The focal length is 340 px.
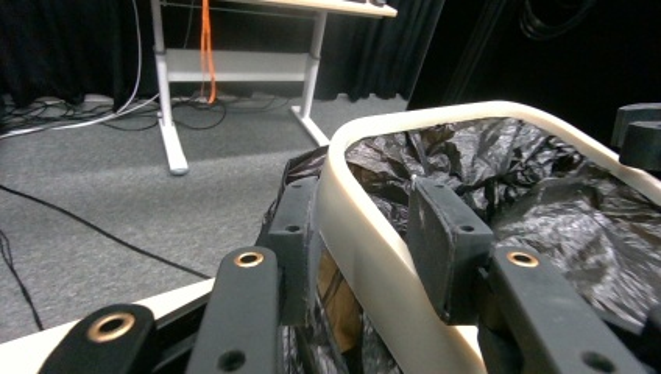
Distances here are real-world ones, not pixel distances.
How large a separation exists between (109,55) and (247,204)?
3.157 feet

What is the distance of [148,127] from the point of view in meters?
1.643

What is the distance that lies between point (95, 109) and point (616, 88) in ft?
6.901

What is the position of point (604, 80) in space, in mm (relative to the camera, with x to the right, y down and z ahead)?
(840, -332, 1033)

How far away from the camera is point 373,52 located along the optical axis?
220.3 centimetres

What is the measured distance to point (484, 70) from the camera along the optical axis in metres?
1.318

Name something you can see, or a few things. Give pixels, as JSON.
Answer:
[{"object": "ring", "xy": [367, 234]}, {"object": "liner", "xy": [538, 194]}]

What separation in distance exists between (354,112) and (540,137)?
2.109m

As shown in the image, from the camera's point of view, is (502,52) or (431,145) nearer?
(431,145)

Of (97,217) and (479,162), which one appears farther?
(97,217)

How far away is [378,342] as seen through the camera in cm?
11.4

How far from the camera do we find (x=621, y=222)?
0.170 meters

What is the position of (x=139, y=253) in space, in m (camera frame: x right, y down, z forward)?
(-0.637, 0.217, 1.117)

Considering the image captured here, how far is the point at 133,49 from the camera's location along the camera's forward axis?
1536mm

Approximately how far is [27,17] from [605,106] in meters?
2.178

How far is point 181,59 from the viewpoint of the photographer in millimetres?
1519

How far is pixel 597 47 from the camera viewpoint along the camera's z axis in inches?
41.19
